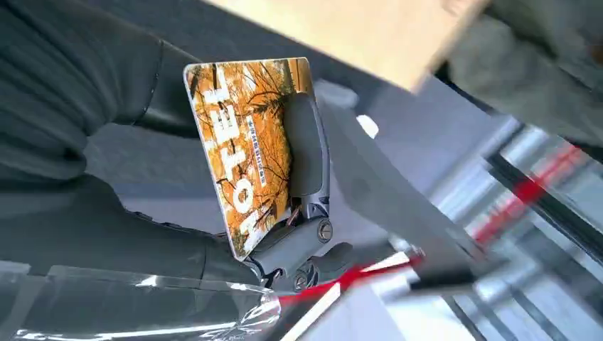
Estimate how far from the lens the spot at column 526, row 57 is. In camera coordinates, the spot at column 526, row 57 has a depth of 66.3 cm.
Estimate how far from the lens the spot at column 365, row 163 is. In camera coordinates, the spot at column 365, row 163 has a depth of 130.3 cm.
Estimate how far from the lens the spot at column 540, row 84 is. In camera coordinates, the spot at column 540, row 84 has a depth of 65.4 cm.
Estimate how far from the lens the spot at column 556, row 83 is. In camera coordinates, the spot at column 556, row 83 has a depth of 63.4 cm.
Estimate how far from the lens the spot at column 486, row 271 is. In camera coordinates, the spot at column 486, row 271 has a depth of 85.8 cm.
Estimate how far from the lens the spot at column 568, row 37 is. In camera coordinates, the spot at column 568, row 37 has a depth of 58.8 cm.
